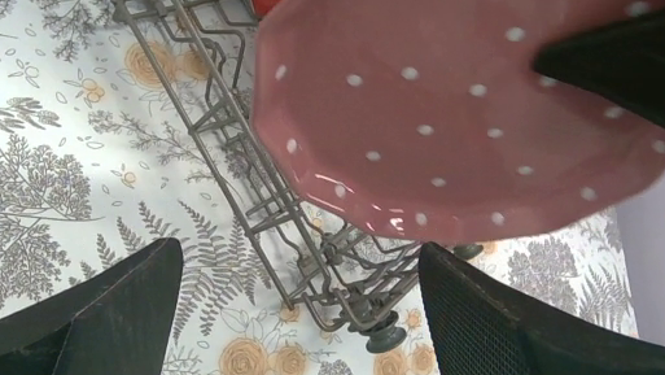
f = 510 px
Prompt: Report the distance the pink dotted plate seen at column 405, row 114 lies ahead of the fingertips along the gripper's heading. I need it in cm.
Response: 10.0

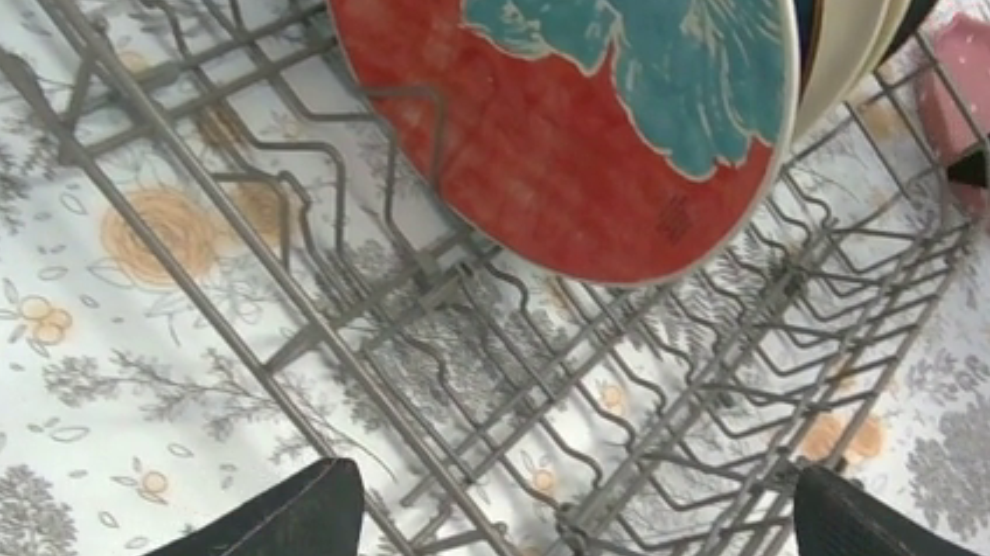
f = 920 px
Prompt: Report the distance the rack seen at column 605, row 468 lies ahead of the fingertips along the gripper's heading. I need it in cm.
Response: 15.9

